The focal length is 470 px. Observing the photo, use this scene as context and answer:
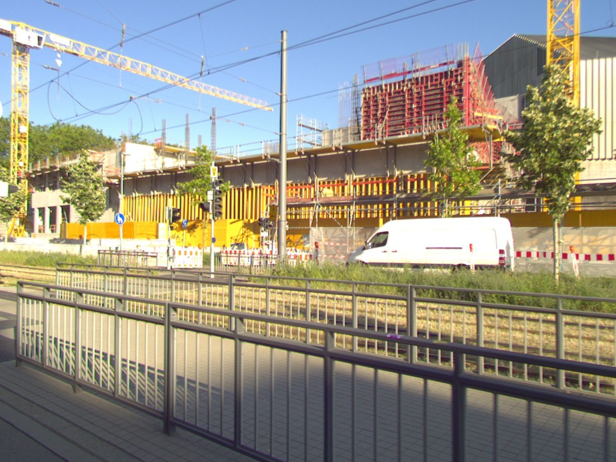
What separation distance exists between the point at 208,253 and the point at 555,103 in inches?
926

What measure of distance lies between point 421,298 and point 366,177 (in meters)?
21.6

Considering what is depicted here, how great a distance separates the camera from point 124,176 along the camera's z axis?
47.3 meters

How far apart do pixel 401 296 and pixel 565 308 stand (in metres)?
3.60

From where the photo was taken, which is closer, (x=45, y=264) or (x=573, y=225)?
(x=573, y=225)

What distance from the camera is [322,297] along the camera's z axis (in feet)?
39.6

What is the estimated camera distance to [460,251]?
18.9 m

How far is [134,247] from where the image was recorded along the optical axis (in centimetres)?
2427

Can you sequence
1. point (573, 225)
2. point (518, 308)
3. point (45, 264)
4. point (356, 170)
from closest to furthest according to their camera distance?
point (518, 308)
point (573, 225)
point (45, 264)
point (356, 170)

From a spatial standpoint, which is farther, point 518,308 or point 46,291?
point 46,291

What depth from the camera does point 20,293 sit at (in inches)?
428

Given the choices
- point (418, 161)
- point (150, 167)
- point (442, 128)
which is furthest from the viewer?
point (150, 167)

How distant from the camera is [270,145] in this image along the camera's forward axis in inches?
1453

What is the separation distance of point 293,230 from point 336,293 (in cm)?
1909

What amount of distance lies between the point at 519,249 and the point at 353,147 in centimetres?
1644

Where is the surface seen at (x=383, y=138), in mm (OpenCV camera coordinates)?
(4567, -5489, 29252)

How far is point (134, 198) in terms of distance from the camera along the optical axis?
47122mm

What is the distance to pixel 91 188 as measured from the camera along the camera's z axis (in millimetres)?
25888

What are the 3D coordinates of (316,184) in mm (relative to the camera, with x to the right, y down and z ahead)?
(458, -2748, 28973)

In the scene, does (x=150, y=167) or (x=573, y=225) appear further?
(x=150, y=167)

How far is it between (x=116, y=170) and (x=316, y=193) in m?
31.1

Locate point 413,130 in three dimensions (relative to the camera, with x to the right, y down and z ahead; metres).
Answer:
(6.14, -5.72, 28.20)

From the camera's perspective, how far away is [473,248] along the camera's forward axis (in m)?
18.6
